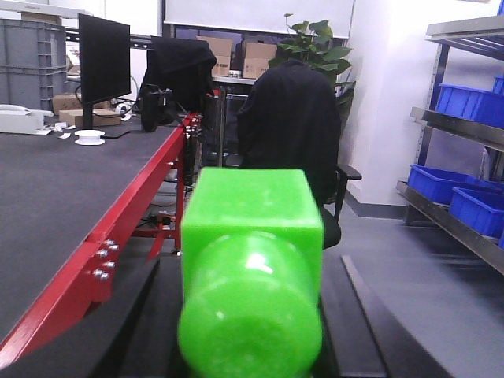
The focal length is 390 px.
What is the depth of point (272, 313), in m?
0.076
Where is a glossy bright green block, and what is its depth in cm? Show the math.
Location: (253, 227)
Opposite edges: (183, 272), (320, 275)
Size in pixels = √((320 − 183)² + (275 − 272)²) = 137 px
Physical size ≈ 3.1 cm
Depth = focal length × physical size / size in pixels = 390 × 3.1 / 137 = 8.8 cm
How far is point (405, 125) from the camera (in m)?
2.823
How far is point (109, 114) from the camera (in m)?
1.823
